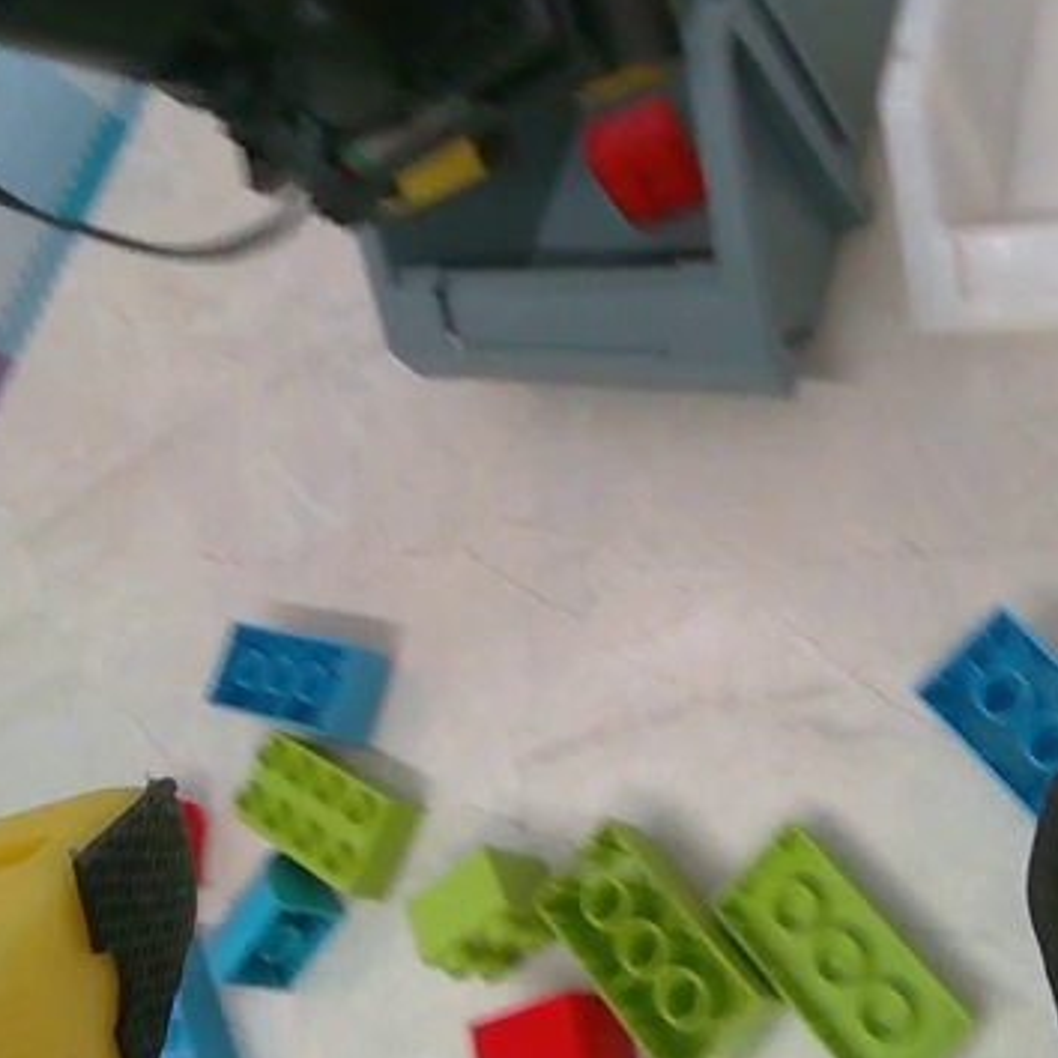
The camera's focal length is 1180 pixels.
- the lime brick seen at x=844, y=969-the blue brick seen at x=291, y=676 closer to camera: The lime brick.
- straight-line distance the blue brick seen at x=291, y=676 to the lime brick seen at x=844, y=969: 8 inches.
